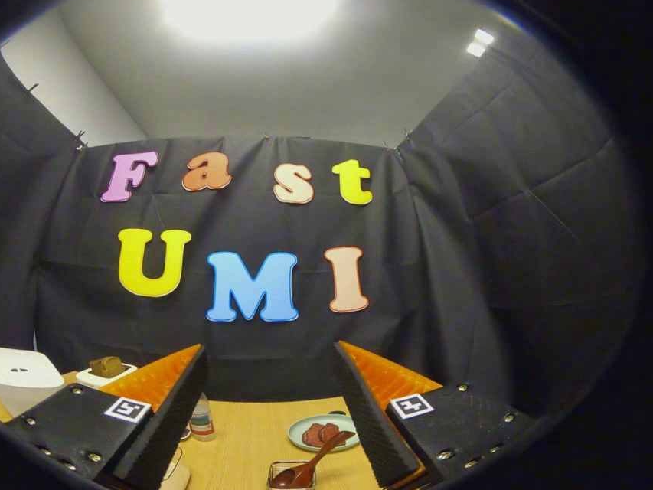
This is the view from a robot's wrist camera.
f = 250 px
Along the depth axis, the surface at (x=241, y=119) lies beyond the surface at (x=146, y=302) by 67.1 in.
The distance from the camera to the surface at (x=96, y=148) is 32.2 in.
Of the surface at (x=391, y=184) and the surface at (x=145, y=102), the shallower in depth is the surface at (x=391, y=184).
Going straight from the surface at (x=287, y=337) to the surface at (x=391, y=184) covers 39.8 in.
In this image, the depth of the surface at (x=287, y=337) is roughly 34.3 in.
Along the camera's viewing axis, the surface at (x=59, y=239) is 24.5 in out.
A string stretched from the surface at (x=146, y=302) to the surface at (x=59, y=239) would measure 24.2 in.
